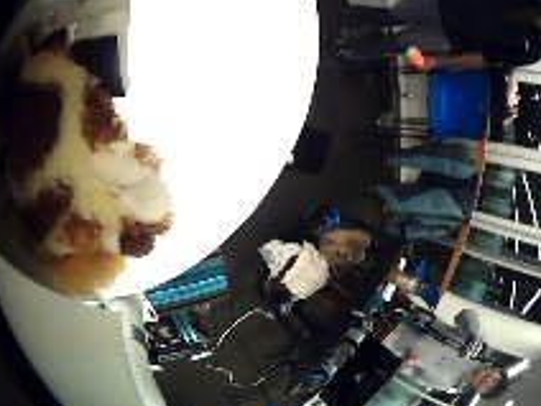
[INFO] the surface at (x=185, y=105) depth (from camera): 32.9 cm.
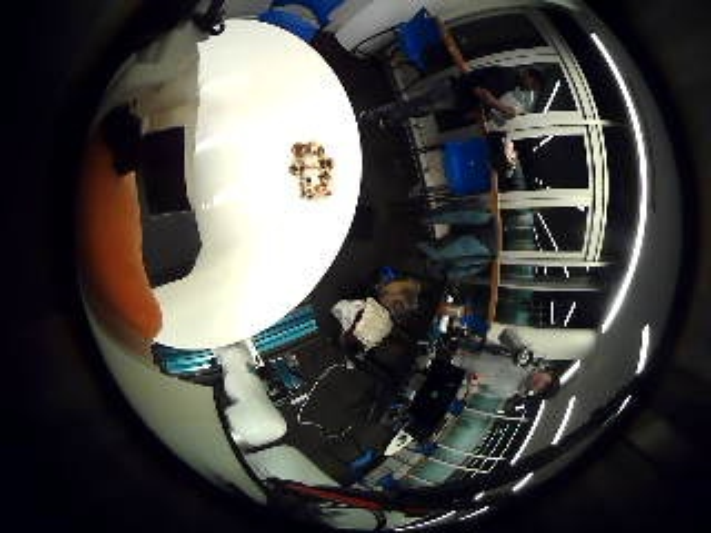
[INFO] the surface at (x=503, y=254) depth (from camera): 233.8 cm.
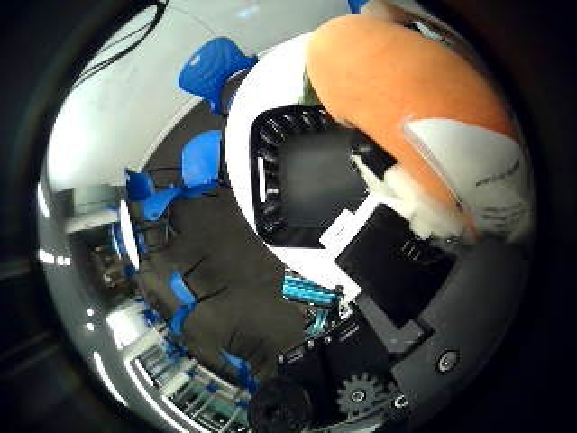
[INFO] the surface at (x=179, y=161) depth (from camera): 174.3 cm.
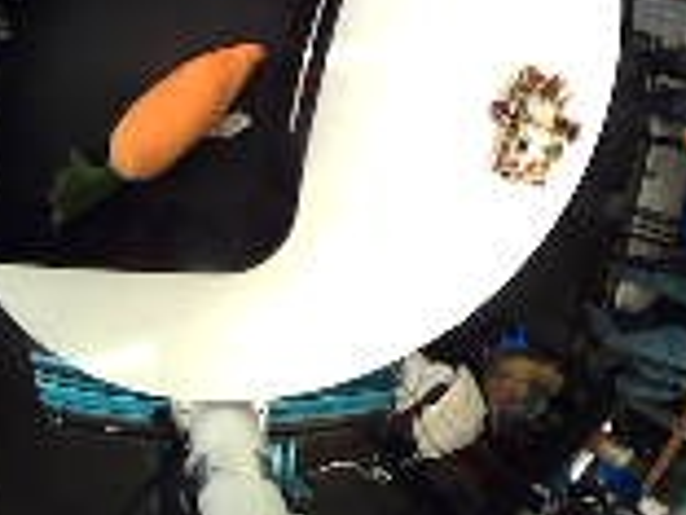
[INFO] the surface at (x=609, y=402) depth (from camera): 83.6 cm.
